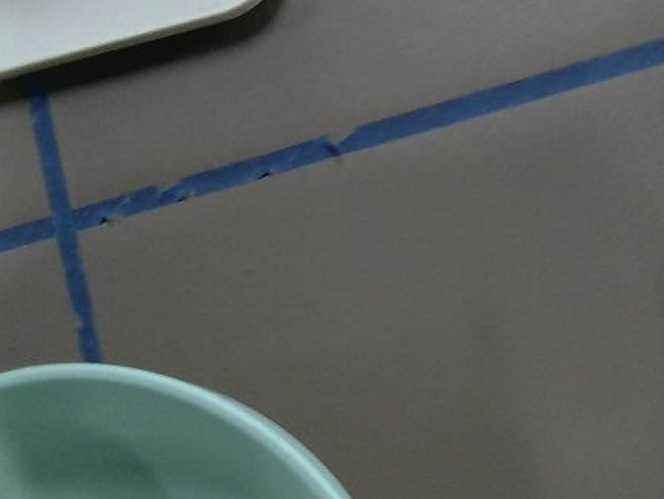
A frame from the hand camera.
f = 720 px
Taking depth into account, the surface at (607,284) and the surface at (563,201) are 3.6 cm apart.
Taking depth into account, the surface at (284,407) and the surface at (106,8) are 19.3 cm apart.
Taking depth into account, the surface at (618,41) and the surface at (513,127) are 5.1 cm apart.
